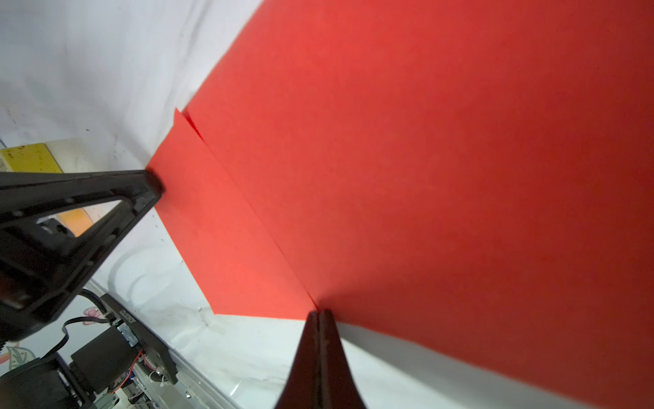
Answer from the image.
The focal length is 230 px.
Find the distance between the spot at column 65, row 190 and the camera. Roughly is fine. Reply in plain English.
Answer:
It's roughly 10 centimeters from the lens.
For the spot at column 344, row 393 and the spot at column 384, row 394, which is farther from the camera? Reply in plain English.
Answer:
The spot at column 384, row 394 is the more distant one.
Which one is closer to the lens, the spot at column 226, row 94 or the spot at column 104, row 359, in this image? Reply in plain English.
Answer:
Going with the spot at column 226, row 94.
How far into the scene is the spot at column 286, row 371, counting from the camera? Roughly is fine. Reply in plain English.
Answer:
Maybe 13 centimeters.
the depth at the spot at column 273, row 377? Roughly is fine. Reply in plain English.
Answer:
The depth is 15 centimeters.
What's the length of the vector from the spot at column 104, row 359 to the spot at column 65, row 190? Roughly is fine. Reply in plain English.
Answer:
That's roughly 34 centimeters.
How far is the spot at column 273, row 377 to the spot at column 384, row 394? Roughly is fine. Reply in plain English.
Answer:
~8 centimeters
